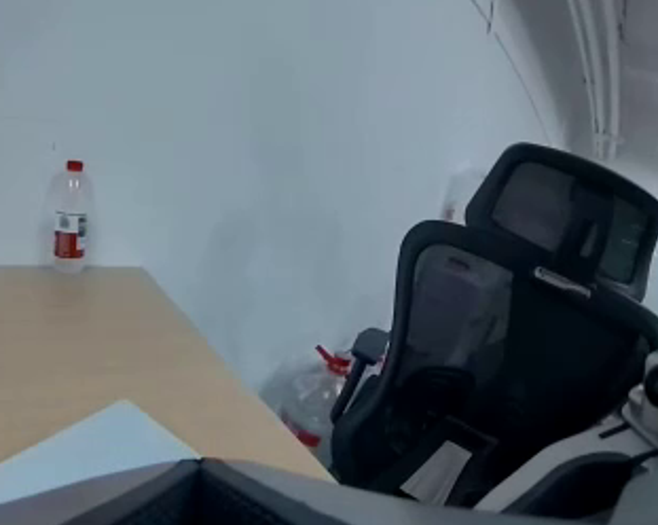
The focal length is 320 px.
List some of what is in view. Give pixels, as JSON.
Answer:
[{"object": "case", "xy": [20, 481]}]

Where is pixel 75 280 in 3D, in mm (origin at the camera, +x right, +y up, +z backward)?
(-469, -23, -470)

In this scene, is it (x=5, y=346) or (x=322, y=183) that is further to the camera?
(x=322, y=183)

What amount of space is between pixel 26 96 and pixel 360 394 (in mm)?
1089

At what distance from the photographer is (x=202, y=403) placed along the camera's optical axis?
0.305m

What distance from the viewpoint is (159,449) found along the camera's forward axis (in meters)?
0.221

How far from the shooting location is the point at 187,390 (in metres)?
0.316

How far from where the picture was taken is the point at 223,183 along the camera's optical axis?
0.753 meters

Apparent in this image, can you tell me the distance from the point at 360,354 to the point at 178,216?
62.8cm

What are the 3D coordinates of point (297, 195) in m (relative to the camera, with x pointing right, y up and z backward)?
(-0.087, 0.195, -0.945)

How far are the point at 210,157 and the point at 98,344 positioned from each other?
1.721 ft

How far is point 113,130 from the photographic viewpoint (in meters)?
0.525

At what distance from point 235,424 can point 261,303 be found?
0.685m

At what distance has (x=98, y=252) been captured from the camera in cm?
56.4

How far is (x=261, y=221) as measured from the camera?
876mm

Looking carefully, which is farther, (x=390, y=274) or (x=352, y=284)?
(x=390, y=274)

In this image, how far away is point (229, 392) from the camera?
342 mm

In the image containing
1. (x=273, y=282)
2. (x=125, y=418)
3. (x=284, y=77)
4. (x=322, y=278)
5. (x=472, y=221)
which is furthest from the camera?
(x=322, y=278)
